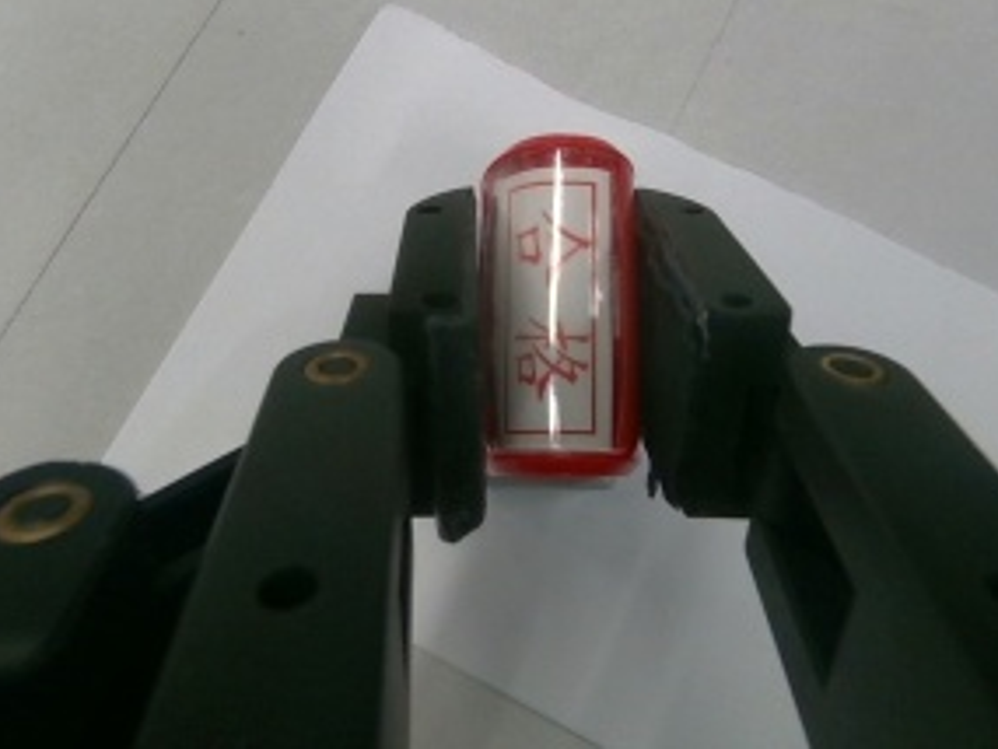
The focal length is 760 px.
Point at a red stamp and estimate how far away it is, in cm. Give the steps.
Location: (558, 309)
Endpoints: (554, 134), (565, 477)
Apparent size = √((565 − 554)² + (477 − 134)²) = 343 px
True size ≈ 4.8 cm
Distance = focal length × true size ÷ apparent size = 760 × 4.8 ÷ 343 = 10.6 cm
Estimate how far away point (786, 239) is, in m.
0.140
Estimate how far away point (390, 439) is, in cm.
6.9
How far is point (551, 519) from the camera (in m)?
0.131
